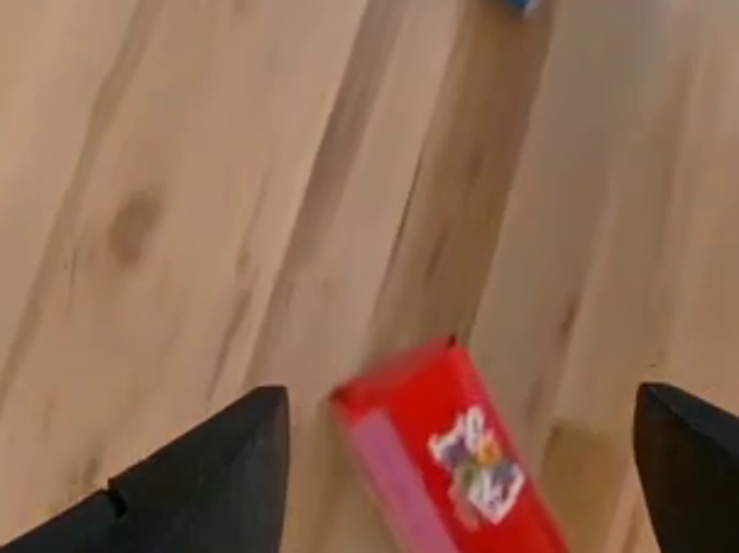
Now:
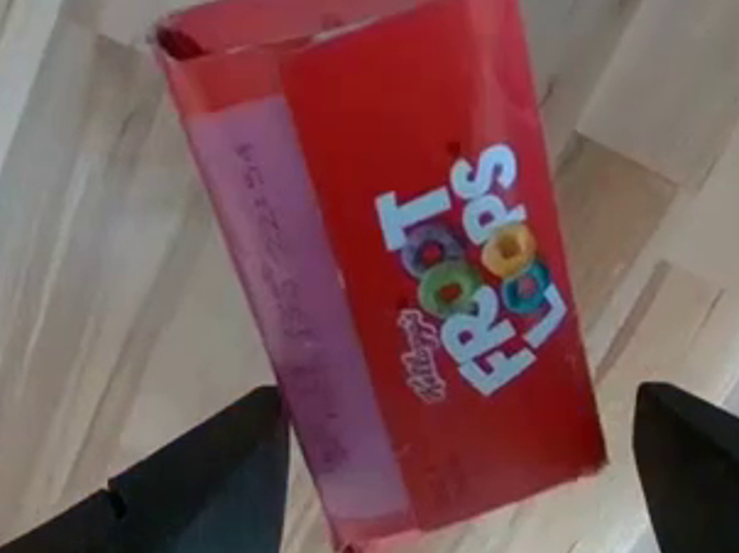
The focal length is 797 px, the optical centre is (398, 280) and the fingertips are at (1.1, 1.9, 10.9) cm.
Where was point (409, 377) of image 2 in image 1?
[460, 519]
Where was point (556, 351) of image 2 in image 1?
[525, 497]
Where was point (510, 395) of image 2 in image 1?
[507, 521]
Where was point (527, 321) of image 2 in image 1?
[506, 484]
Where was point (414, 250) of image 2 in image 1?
[448, 460]
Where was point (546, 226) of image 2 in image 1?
[505, 440]
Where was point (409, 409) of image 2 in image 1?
[464, 536]
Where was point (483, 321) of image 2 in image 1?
[486, 486]
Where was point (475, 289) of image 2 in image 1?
[479, 472]
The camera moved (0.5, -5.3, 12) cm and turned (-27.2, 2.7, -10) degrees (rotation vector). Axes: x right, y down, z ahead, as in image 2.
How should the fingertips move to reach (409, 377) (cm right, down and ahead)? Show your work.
Match in image 1: (460, 519)
Lens distortion: small
Without the rotation = (460, 519) rotated by (27.2, -2.7, 10) degrees = (412, 138)
Shift in y = 138 - 377 = -239 px
Pixels from centre = 138 - 280 = -142 px
Depth = (focal length * move down - pixels from centre * move ahead) / shift = (797 * (-5.3) - (-142) * 12) / (-239) = (-4224.1 - (-1704)) / (-239) = -2520.1 / (-239) = 10.5 cm
Right of the camera = (x - centre x) * depth / focal length = (409 - 398) * 10.5 / 797 = 0.1 cm
Down from the camera = (y - centre y) * depth / focal length = (377 - 280) * 10.5 / 797 = 1.3 cm
From the fingertips = (right, down, depth) - fingertips = (0.1, 1.3, 10.5) - (1.1, 1.9, 10.9) = (-1.0, -0.6, -0.4) cm
Is that point where the fingertips would close? yes
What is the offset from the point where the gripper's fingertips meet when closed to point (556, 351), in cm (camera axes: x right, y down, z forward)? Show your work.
Match in image 1: (525, 497)
Lens distortion: small
Without the rotation = (525, 497) rotated by (27.2, -2.7, 10) degrees = (479, 128)
Shift in y = 128 - 351 = -223 px
Pixels from centre = 128 - 280 = -152 px
Depth = (focal length * move down - pixels from centre * move ahead) / shift = (797 * (-5.3) - (-152) * 12) / (-223) = (-4224.1 - (-1824)) / (-223) = -2400.1 / (-223) = 10.8 cm
Right of the camera = (x - centre x) * depth / focal length = (556 - 398) * 10.8 / 797 = 2.1 cm
Down from the camera = (y - centre y) * depth / focal length = (351 - 280) * 10.8 / 797 = 1.0 cm
From the fingertips = (right, down, depth) - fingertips = (2.1, 1.0, 10.8) - (1.1, 1.9, 10.9) = (1.0, -0.9, -0.1) cm
Is that point where the fingertips would close? yes
